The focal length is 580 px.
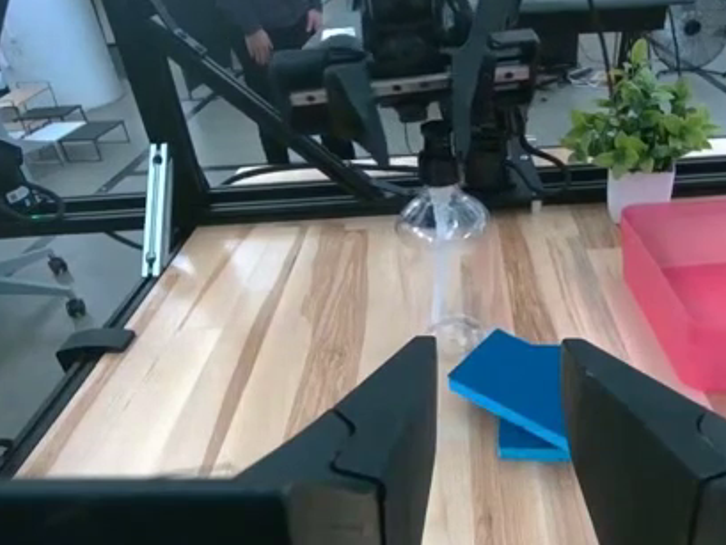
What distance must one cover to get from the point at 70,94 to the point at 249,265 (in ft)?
11.905

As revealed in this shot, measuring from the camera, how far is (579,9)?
1.008 m

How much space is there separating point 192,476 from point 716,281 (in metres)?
0.475

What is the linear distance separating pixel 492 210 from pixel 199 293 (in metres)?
0.341

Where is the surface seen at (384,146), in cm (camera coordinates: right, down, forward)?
(1.5, -8.3, 38.1)

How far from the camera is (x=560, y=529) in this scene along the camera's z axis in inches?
13.13

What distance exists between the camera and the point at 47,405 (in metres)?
0.495

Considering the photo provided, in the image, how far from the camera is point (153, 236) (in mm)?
654

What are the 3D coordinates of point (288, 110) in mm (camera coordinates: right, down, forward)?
(-52, -115, 419)

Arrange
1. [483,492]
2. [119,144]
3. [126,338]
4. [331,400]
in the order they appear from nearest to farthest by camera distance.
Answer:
1. [483,492]
2. [331,400]
3. [126,338]
4. [119,144]

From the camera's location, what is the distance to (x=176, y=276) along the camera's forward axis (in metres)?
0.646

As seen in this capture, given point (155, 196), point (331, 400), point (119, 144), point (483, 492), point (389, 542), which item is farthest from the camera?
point (119, 144)

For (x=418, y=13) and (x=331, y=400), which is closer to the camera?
(x=418, y=13)

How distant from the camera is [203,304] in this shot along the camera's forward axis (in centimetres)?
59.2

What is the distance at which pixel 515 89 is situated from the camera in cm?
41.3

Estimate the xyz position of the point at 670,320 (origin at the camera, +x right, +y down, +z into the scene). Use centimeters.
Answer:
(23.8, 3.8, 41.9)

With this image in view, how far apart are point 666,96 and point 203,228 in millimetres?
546

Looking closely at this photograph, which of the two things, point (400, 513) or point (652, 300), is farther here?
point (652, 300)

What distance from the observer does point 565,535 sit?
0.330 metres

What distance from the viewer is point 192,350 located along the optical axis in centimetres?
53.4

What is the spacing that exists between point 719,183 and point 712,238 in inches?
6.24

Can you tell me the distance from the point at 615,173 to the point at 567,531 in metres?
0.356

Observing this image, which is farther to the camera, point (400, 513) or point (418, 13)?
point (418, 13)
